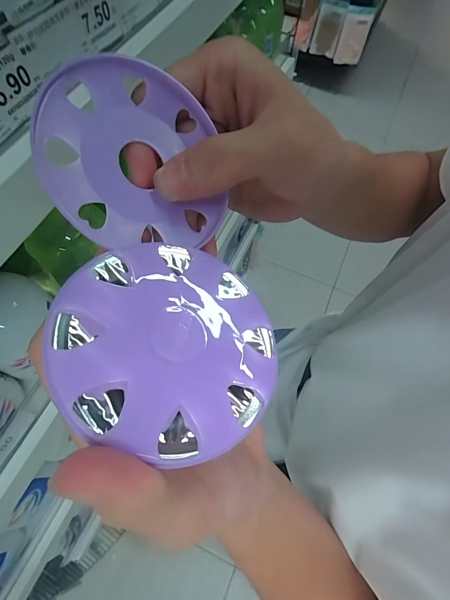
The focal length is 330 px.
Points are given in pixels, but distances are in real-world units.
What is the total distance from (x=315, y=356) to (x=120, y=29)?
32.1cm

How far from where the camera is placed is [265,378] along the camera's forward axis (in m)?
0.109

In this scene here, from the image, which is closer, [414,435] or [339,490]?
[414,435]

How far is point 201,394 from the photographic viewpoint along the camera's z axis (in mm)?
99

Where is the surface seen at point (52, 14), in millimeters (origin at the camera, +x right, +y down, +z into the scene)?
(-93, -153, 176)

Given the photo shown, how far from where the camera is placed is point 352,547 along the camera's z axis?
0.251 metres

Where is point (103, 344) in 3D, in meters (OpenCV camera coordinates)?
(-0.035, 0.013, 0.094)

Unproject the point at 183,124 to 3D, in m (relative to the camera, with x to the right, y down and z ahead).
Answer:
(-0.018, -0.078, 0.145)

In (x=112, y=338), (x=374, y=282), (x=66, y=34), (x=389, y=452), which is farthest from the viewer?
(x=374, y=282)

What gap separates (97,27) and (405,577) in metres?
0.383

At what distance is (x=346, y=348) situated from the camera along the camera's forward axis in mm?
302

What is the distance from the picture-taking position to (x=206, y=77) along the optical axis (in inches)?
5.31

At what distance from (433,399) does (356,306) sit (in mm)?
159

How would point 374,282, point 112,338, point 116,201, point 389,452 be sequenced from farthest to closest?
point 374,282
point 389,452
point 116,201
point 112,338

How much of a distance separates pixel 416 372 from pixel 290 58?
69.8 centimetres

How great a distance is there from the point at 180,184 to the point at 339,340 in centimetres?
24.4

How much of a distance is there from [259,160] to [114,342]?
0.087 meters

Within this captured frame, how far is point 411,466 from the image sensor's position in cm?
19.3

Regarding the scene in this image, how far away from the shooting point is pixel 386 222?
31.0 centimetres

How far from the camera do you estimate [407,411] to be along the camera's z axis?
0.709ft

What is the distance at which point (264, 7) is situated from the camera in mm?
545

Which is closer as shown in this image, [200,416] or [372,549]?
[200,416]
